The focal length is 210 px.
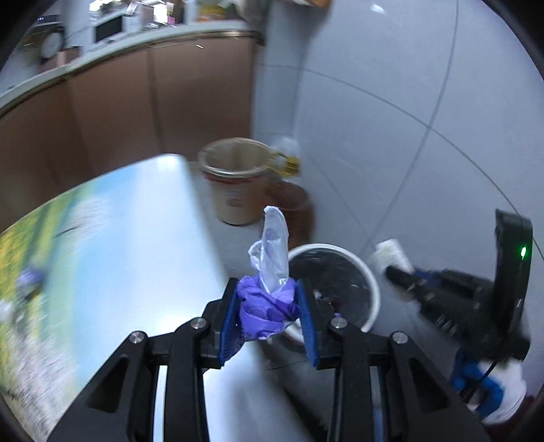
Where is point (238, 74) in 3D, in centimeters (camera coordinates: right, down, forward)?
(-13.6, -67.8, 72.6)

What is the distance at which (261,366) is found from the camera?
14.9 cm

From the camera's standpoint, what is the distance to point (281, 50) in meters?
0.549

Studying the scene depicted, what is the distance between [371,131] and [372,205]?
17.1 centimetres

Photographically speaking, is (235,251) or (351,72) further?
(235,251)

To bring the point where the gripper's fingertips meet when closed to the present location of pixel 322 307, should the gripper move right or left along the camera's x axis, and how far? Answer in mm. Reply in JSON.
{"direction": "right", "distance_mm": 26}

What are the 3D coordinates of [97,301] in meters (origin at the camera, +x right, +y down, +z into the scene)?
(-0.190, 0.080, 0.162)

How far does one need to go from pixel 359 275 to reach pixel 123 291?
1.559 ft

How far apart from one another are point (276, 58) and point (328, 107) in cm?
30.4

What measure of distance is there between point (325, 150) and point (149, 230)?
555mm

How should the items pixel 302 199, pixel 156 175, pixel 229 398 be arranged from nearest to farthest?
pixel 229 398 < pixel 156 175 < pixel 302 199

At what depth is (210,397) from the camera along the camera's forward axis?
0.410ft

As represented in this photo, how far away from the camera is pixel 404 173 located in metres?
0.328

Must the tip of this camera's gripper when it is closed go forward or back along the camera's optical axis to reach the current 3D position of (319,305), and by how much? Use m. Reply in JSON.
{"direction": "back", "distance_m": 0.036}

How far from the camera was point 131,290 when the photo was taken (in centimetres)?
17.9

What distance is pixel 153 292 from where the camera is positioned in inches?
7.16

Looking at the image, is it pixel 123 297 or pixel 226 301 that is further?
pixel 123 297

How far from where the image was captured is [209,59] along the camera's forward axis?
63.9 cm

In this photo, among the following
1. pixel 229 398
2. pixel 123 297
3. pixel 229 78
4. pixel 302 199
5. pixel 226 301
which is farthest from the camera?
pixel 229 78

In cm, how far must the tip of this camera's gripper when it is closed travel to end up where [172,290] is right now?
11.5

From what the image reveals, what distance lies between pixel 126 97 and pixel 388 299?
1211mm

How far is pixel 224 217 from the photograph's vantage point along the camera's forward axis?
0.832 metres

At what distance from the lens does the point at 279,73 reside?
0.626m

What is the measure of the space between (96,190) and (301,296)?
15.15 inches

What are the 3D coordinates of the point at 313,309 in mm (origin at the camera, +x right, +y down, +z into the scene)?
(21, 37, 91)

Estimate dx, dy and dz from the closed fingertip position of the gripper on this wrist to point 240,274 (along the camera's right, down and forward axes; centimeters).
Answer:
(-10.0, 12.5, 58.2)

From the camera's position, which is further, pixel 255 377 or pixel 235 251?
pixel 235 251
